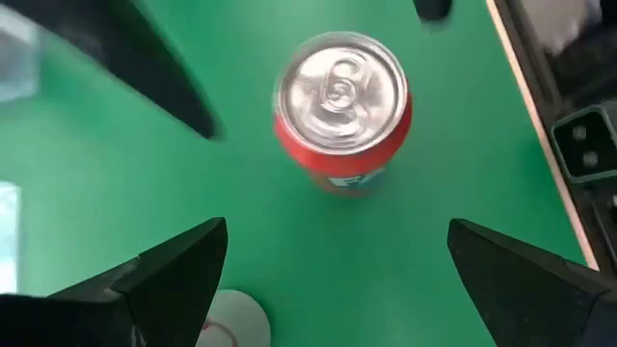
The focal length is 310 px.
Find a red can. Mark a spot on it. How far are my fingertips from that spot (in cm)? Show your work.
Where the fingertips would meet: at (340, 231), depth ~ 11.0 cm
Red can: at (342, 108), depth ~ 12.6 cm
Forward = object depth - fingertip depth = 12.6 - 11.0 = 1.6 cm
Right of the fingertips ~ 0.3 cm
Down from the fingertips ~ -4.6 cm
Total distance = sqrt(forward**2 + right**2 + down**2) = sqrt(1.6**2 + 0.3**2 + (-4.6)**2) = 4.9 cm
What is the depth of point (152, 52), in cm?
7.7
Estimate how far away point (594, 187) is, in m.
0.215
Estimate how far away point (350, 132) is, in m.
0.128
